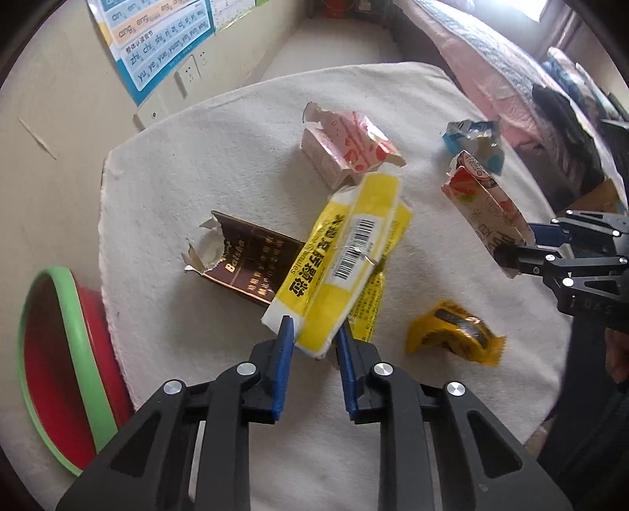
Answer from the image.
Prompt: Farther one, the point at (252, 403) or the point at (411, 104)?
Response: the point at (411, 104)

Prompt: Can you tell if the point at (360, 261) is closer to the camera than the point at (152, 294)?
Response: yes

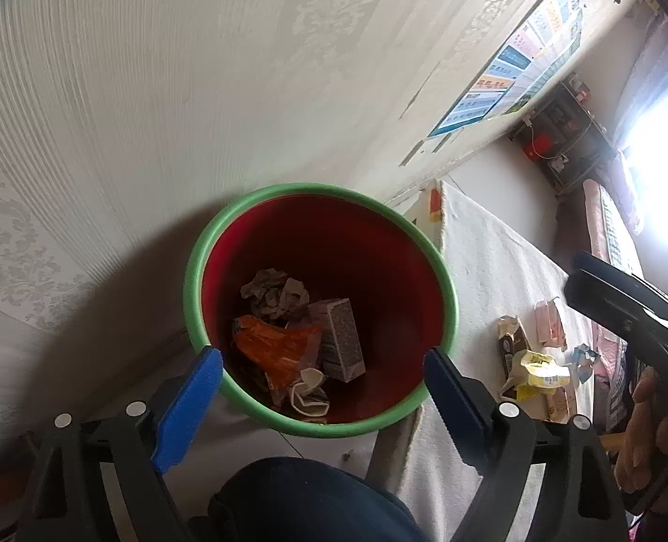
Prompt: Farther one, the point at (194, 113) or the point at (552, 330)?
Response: the point at (552, 330)

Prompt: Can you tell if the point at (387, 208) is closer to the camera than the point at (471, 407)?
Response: no

